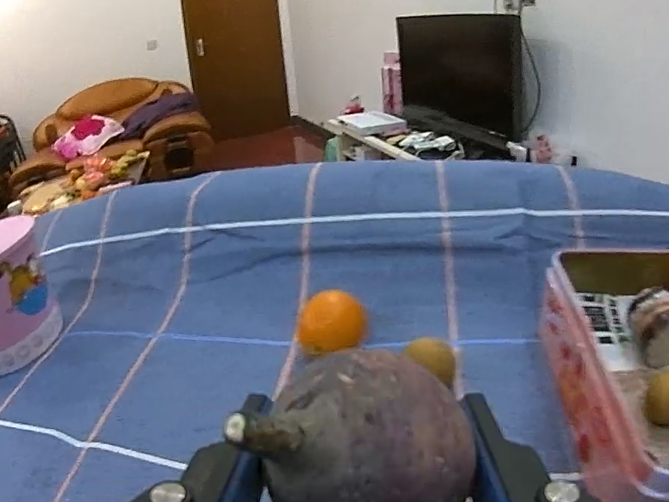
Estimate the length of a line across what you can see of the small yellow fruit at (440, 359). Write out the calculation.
Real size: about 2.4 cm
Edge pixels: (415, 340), (455, 370)
Size in the image = sqrt((455 - 415)^2 + (370 - 340)^2) = 50 px
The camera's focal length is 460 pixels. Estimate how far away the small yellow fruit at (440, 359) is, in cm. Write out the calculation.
Depth = focal length * real size / size in the image = 460 * 2.4 / 50 = 22.1 cm
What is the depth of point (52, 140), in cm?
293.7
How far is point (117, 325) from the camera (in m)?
0.284
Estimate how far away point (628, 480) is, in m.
0.128
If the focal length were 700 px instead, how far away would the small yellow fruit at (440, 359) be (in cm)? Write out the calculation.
Depth = focal length * real size / size in the image = 700 * 2.4 / 50 = 33.6 cm
